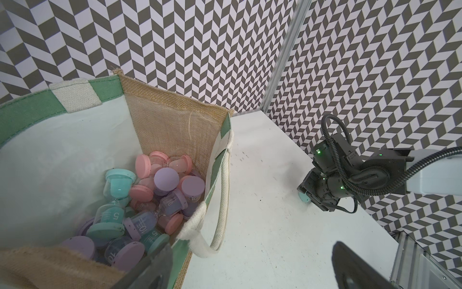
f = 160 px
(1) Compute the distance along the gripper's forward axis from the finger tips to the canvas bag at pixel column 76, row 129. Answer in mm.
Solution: 157 mm
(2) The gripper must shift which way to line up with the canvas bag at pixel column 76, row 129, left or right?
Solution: left
